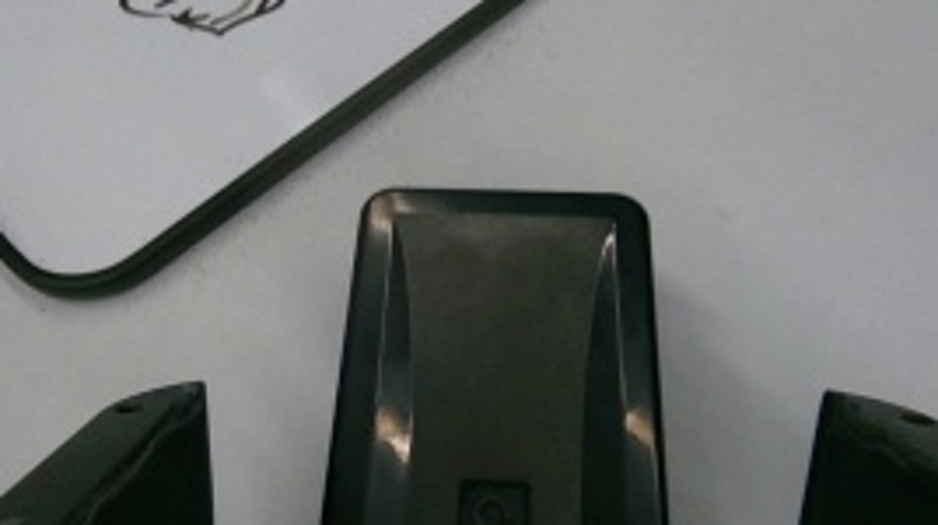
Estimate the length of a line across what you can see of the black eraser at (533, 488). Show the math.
True size ≈ 4.8 cm
Endpoints: (327, 488), (663, 488)
Size in the image = 663 - 327 = 336 px
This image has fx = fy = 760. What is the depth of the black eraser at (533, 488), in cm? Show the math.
Distance = focal length × true size / size in the image = 760 × 4.8 / 336 = 10.9 cm
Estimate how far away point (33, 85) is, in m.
0.175
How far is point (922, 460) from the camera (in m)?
0.074
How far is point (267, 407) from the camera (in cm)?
14.2
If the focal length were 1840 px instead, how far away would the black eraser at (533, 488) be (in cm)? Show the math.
Distance = focal length × true size / size in the image = 1840 × 4.8 / 336 = 26.3 cm
